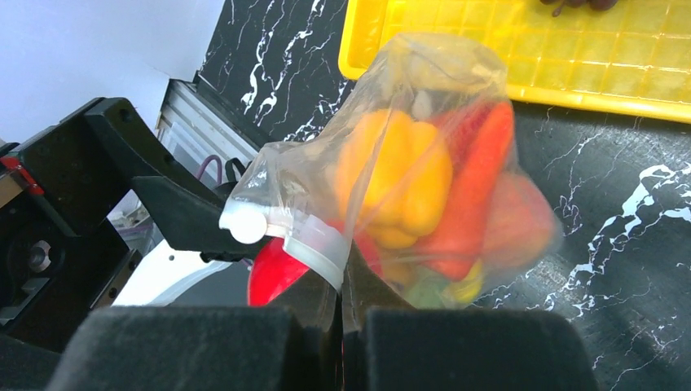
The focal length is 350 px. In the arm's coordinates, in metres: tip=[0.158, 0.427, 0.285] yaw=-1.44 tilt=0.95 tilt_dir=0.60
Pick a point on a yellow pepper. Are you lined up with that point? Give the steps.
Yellow pepper: at (404, 203)
Going straight down, the gripper lands at: (475, 202)
Gap right in the picture ~ 0.015 m (measured in the arm's xy plane; from this camera angle, the point appears left of the landing spot)
Gap up in the picture ~ 0.015 m
Picture right, in the arm's axes = (cos(yaw), sin(yaw)) = (cos(-1.44), sin(-1.44)) = (0.130, -0.991)
Picture up, in the arm's axes = (-sin(yaw), cos(yaw)) = (0.991, 0.130)
Move = gap right * picture right + gap up * picture up = 0.015 * (0.130, -0.991) + 0.015 * (0.991, 0.130) = (0.017, -0.013) m
Target = tip + move = (0.158, 0.427) + (0.017, -0.013) = (0.175, 0.414) m
Length of the move = sqrt(0.017**2 + (-0.013)**2) = 0.021 m
Lined up (within 0.02 m)? 0.021 >= 0.02, so no
